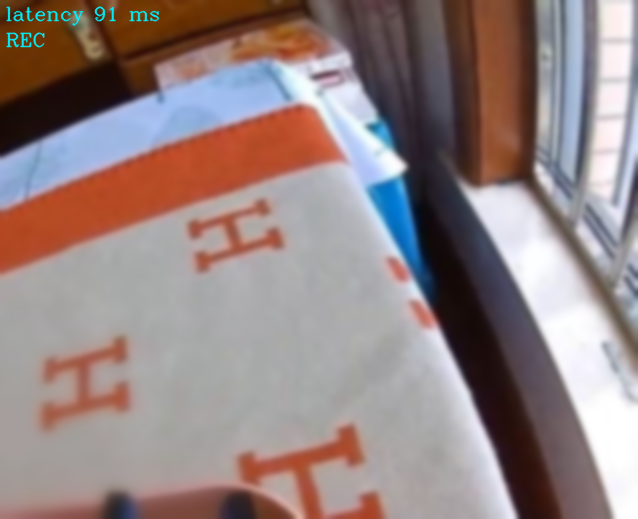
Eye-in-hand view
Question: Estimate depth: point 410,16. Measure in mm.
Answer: 872

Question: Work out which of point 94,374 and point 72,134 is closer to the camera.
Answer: point 94,374

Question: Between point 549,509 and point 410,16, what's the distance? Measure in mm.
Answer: 770

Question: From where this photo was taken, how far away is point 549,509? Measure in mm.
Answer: 639

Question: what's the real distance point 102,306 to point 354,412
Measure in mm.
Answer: 145

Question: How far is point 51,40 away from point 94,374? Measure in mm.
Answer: 809

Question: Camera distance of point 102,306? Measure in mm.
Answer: 268

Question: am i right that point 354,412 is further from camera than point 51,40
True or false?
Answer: false

